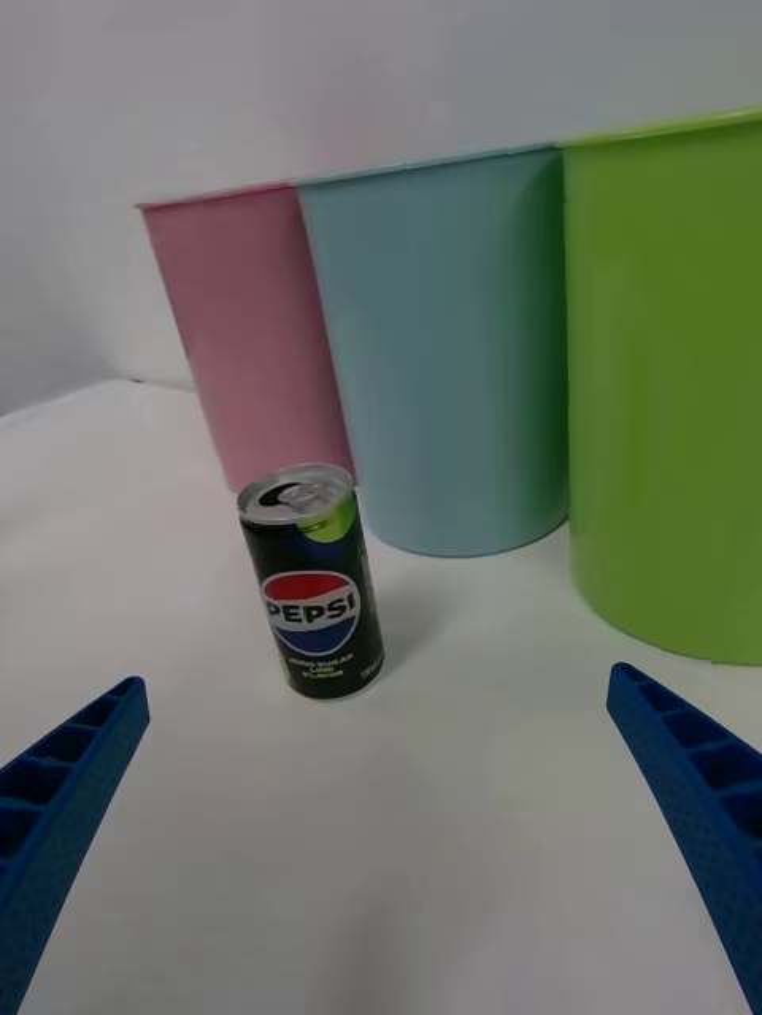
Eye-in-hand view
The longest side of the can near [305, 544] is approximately 110mm.
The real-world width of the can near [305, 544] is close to 49mm.
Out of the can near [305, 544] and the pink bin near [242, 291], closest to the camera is the can.
